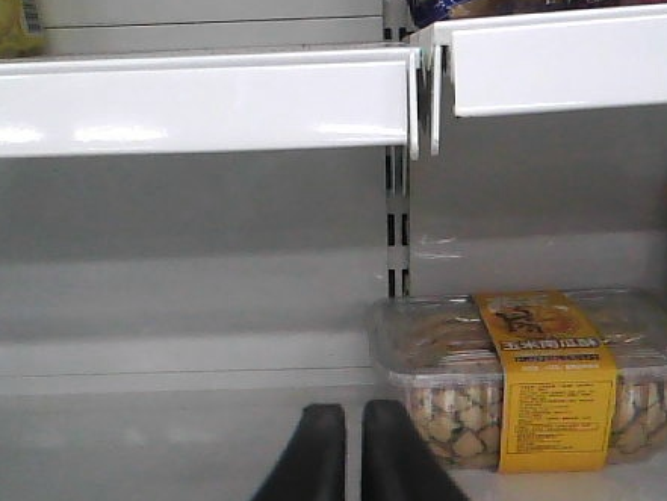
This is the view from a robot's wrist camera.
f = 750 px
Does the yellow label @ column 555, row 356 measure wider than 10 cm across?
Answer:
no
What's the distance from my viewpoint to the yellow label @ column 555, row 356? Tell me briefly.
Answer:
50.1 cm from the camera.
Checking: how far is the yellow label @ column 555, row 356 from the box @ column 431, row 347? Tell me briefly.
Answer:
Close to 8.7 cm.
